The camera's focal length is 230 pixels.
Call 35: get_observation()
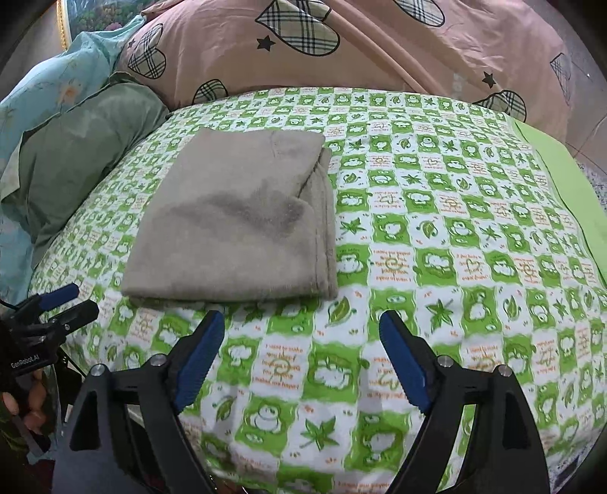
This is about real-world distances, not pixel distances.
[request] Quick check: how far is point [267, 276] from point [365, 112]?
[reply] 15.4 inches
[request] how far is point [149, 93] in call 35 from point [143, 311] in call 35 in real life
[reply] 27.8 inches
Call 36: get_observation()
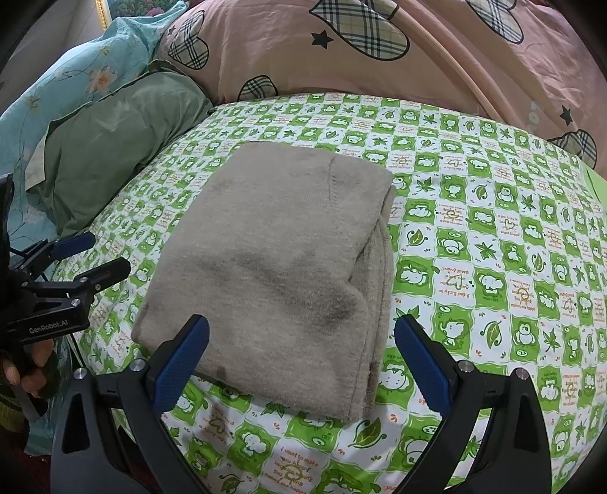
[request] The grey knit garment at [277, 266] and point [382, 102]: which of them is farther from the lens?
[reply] Point [382, 102]
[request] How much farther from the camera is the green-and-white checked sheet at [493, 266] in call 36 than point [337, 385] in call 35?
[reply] 1.4 inches
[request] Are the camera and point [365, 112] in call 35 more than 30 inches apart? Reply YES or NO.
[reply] NO
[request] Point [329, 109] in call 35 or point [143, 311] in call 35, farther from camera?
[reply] Point [329, 109] in call 35
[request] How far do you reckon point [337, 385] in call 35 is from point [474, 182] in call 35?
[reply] 12.1 inches
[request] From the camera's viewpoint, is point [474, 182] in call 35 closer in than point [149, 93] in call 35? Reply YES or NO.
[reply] YES
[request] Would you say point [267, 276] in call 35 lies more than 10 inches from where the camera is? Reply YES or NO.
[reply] NO
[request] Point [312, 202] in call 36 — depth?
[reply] 8.7 inches
